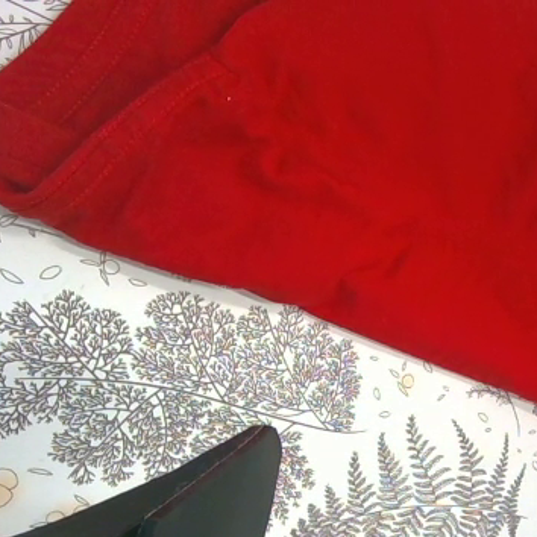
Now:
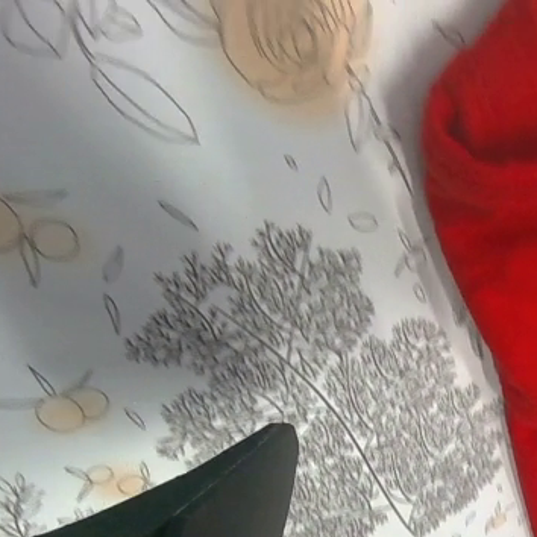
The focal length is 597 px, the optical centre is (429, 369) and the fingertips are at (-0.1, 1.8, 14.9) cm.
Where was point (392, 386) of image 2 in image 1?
[189, 347]
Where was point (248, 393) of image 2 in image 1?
[93, 413]
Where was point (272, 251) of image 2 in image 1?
[14, 326]
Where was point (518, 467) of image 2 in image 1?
[364, 334]
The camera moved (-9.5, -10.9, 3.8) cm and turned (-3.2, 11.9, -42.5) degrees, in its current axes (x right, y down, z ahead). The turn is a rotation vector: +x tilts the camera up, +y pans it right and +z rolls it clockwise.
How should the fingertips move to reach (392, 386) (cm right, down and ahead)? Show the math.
Match in image 1: (189, 347)
Lens distortion: small
Corrected for the turn = (189, 347) rotated by (3.2, -11.9, 42.5) degrees = (141, 90)
Shift in y = 90 - 386 = -296 px
Pixels from centre = 90 - 369 = -279 px
Depth = (focal length · move down - pixels from centre · move ahead) / shift = (597 · (-10.9) - (-279) · 3.8) / (-296) = (-6507.3 - (-1060.2)) / (-296) = -5447.1 / (-296) = 18.4 cm
Right of the camera = (x - centre x) · depth / focal length = (392 - 429) · 18.4 / 597 = -1.1 cm
Down from the camera = (y - centre y) · depth / focal length = (386 - 369) · 18.4 / 597 = 0.5 cm
Offset = (right, down, depth) - fingertips = (-1.1, 0.5, 18.4) - (-0.1, 1.8, 14.9) = (-1.0, -1.3, 3.5) cm
Between the fingers? no
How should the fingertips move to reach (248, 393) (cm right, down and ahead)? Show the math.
Match in image 1: (93, 413)
Lens distortion: small
Corrected for the turn = (93, 413) rotated by (3.2, -11.9, 42.5) degrees = (-3, 61)
Shift in y = 61 - 393 = -332 px
Pixels from centre = 61 - 369 = -308 px
Depth = (focal length · move down - pixels from centre · move ahead) / shift = (597 · (-10.9) - (-308) · 3.8) / (-332) = (-6507.3 - (-1170.4)) / (-332) = -5336.9 / (-332) = 16.1 cm
Right of the camera = (x - centre x) · depth / focal length = (248 - 429) · 16.1 / 597 = -4.9 cm
Down from the camera = (y - centre y) · depth / focal length = (393 - 369) · 16.1 / 597 = 0.6 cm
Offset = (right, down, depth) - fingertips = (-4.9, 0.6, 16.1) - (-0.1, 1.8, 14.9) = (-4.8, -1.2, 1.2) cm
Between the fingers? no
